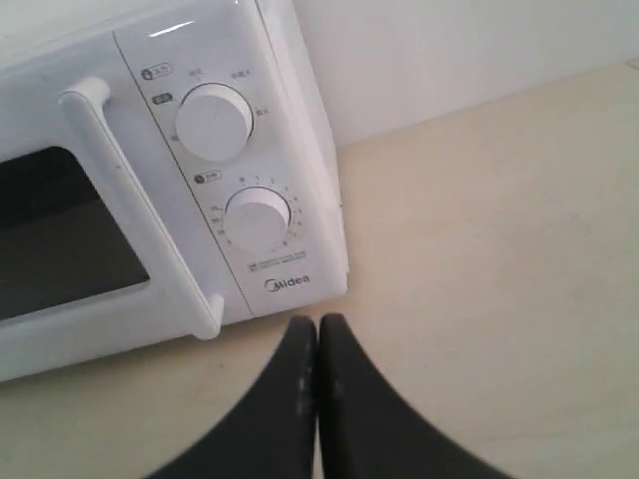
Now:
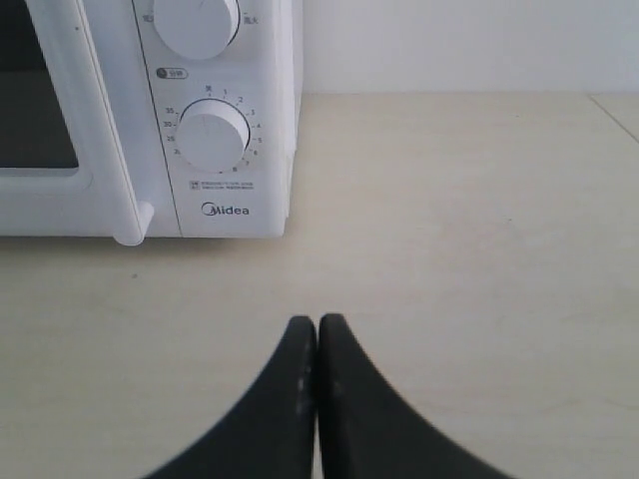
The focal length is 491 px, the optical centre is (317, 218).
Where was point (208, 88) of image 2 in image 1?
[241, 179]
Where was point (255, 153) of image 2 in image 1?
[299, 223]
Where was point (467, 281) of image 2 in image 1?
[545, 292]
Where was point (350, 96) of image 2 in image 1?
[382, 136]
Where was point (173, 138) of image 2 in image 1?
[223, 231]
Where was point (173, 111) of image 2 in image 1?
[217, 208]
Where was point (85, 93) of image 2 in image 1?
[138, 216]
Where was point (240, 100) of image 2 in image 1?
[272, 181]
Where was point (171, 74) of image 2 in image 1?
[207, 177]
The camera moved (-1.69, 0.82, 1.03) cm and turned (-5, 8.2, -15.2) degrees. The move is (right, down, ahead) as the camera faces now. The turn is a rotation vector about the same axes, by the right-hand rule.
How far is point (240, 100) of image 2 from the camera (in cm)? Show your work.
Match in image 1: (272, 181)
Lens distortion: small
Corrected for the turn = (272, 181) rotated by (5, -8.2, 15.2) degrees = (217, 116)
Shift in x = 217 − 240 = -23 px
Pixels from centre = 217 − 317 = -100 px
Depth = (focal length × move right − pixels from centre × move ahead) / shift = (491 × (-1.69) − (-100) × 1.03) / (-23) = (-829.79 − (-103)) / (-23) = -726.79 / (-23) = 31.6 cm
